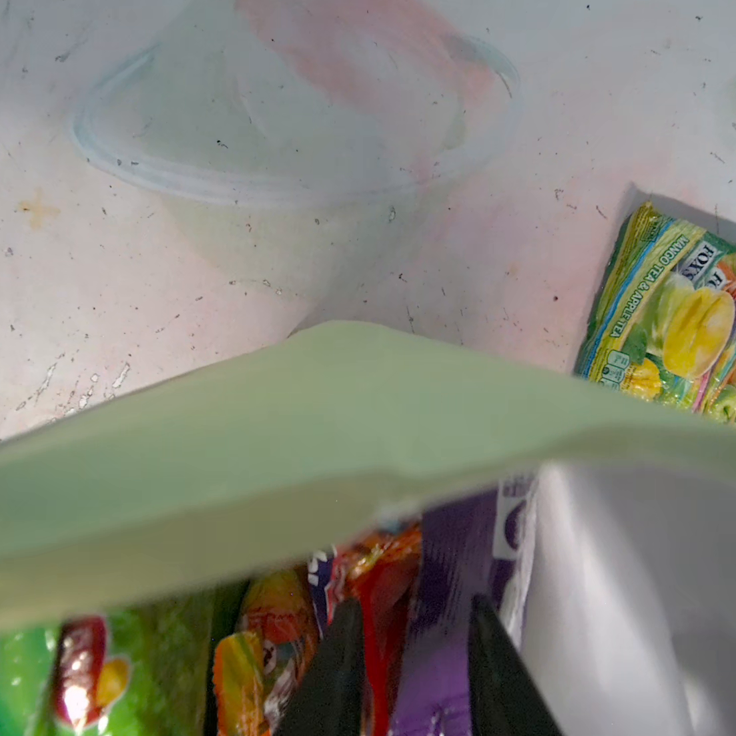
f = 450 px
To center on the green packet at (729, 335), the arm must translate right.
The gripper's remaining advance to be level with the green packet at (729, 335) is 18.3 centimetres.
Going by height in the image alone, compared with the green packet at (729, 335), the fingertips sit lower.
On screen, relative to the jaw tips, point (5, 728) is lower.
